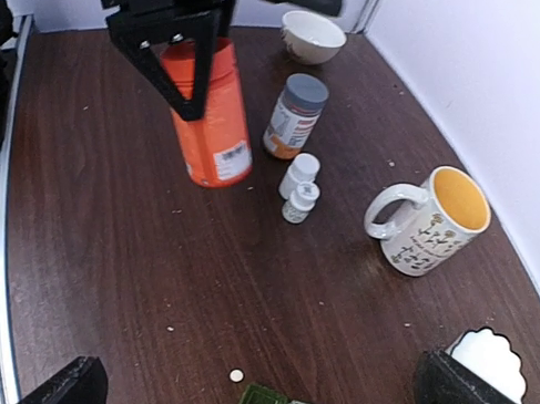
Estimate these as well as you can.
Q1. gripper to the orange-red bottle: go left or go right? Answer in JSON.
A1. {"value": "left"}

Q2. From the tips of the fingers, how far forward along the approach axis is the orange-red bottle? (in inches) Answer in JSON.
A2. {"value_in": 7.8}

